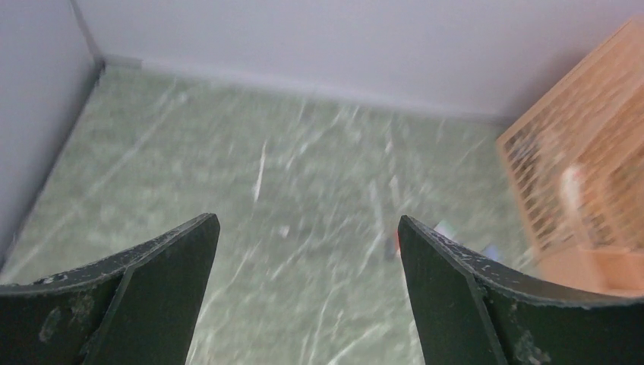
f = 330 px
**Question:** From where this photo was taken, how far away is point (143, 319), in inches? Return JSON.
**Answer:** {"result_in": 3.5}

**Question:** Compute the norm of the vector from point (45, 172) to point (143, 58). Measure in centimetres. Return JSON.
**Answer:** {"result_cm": 24.2}

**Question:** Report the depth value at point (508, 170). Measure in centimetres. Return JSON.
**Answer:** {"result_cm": 62.7}

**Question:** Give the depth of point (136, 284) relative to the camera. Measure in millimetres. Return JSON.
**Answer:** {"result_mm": 84}

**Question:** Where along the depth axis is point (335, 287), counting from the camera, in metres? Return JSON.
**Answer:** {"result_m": 0.448}

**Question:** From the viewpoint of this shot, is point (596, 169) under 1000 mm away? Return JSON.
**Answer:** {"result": true}

